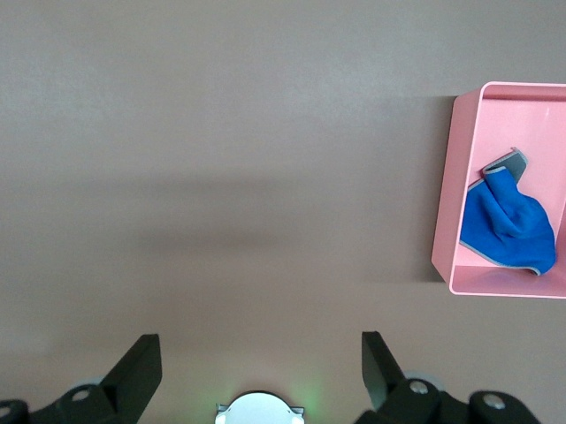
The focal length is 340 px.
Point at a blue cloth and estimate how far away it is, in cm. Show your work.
Position in the image: (506, 225)
Edges: (481, 255), (535, 200)
Size in the image = sqrt((535 - 481)^2 + (255 - 200)^2) = 77 px
True size: about 12.8 cm
Depth = focal length * true size / size in the image = 340 * 12.8 / 77 = 56.5 cm
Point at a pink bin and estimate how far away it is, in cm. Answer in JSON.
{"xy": [500, 117], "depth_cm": 57.1}
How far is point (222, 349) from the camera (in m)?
0.699
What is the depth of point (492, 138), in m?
0.580
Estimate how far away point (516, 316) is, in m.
0.662
